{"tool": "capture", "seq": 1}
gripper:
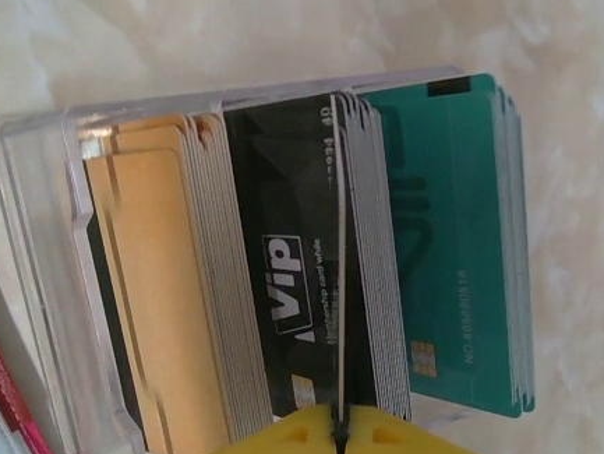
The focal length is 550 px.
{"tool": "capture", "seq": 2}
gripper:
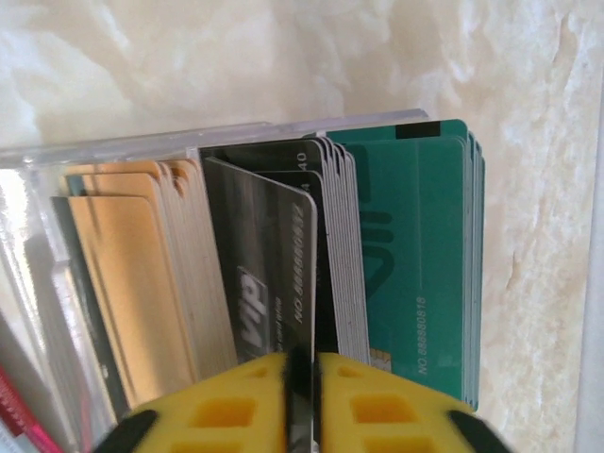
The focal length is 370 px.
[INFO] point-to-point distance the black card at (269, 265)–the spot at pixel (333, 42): 0.114 metres.
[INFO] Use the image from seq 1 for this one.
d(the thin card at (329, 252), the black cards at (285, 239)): 0.015 metres.
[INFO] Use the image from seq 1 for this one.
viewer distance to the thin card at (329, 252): 0.139 metres.
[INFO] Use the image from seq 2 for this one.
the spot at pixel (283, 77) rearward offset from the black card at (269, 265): 0.059 metres.
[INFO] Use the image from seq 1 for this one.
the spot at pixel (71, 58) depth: 0.164 metres.
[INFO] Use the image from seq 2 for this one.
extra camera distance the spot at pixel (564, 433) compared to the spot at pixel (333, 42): 0.208 metres.
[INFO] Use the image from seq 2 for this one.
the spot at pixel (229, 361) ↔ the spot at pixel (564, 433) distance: 0.424 metres.
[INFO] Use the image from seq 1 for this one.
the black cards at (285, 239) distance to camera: 0.148 metres.
